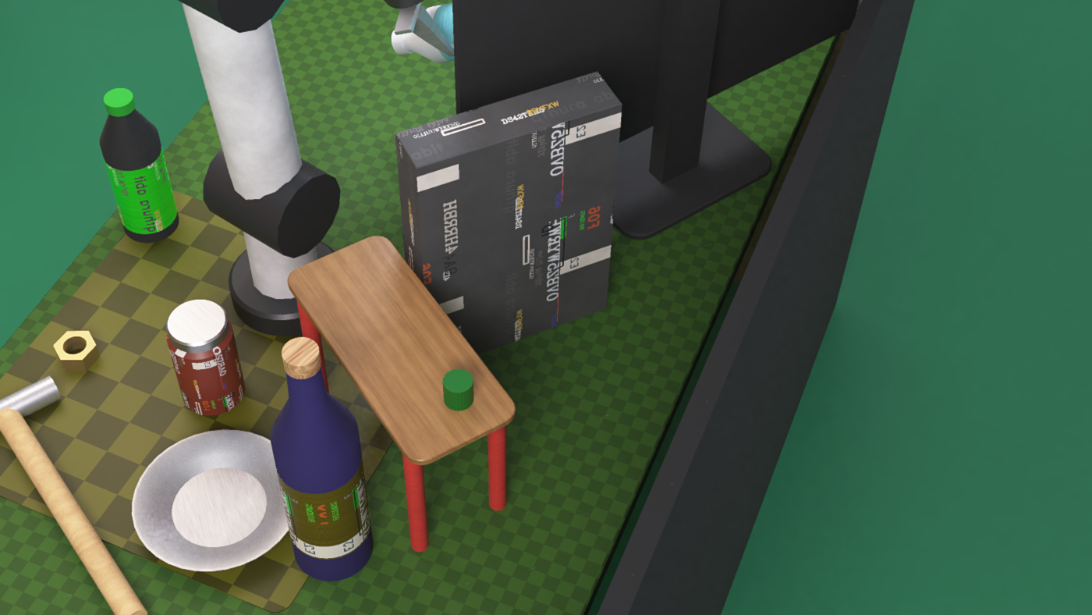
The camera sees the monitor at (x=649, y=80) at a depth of 1.6 metres.
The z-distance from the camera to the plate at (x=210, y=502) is 1.5 metres.
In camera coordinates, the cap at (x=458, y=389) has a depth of 1.3 metres.
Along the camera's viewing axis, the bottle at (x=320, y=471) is 1.3 metres out.
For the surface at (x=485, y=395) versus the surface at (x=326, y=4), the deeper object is the surface at (x=326, y=4).
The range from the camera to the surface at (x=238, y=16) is 1.3 metres.
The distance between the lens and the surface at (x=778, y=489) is 2.2 metres.
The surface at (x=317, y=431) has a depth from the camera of 1.3 metres.
